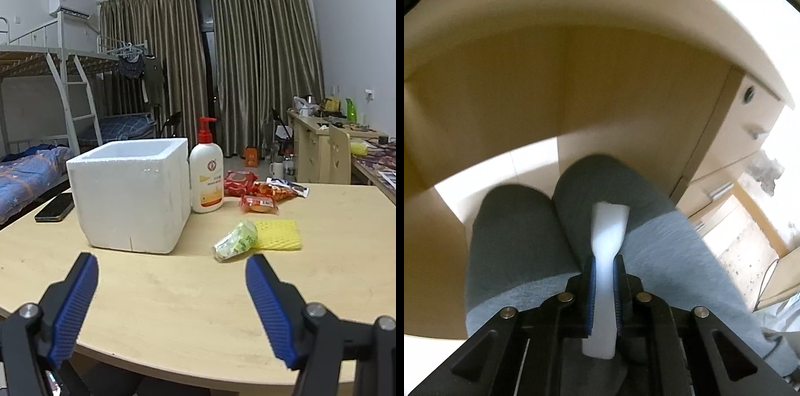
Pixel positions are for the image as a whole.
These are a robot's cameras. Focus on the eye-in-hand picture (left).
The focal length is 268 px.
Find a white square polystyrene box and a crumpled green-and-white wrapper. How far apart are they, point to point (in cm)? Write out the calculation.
White square polystyrene box: at (134, 196), depth ≈ 40.6 cm
Crumpled green-and-white wrapper: at (236, 239), depth ≈ 39.4 cm
Difference in the image plane ≈ 16.9 cm
Depth difference = 40.6 − 39.4 = 1.2 cm
Total distance = √(difference in the image plane² + depth difference²) = √(16.9² + 1.2²) = 16.9 cm
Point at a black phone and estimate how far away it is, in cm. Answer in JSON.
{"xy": [55, 208], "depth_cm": 62.9}
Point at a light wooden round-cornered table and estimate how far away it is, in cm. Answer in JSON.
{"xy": [214, 309], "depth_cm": 30.6}
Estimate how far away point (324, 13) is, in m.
2.35
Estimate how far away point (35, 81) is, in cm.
276.9
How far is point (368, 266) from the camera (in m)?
0.32
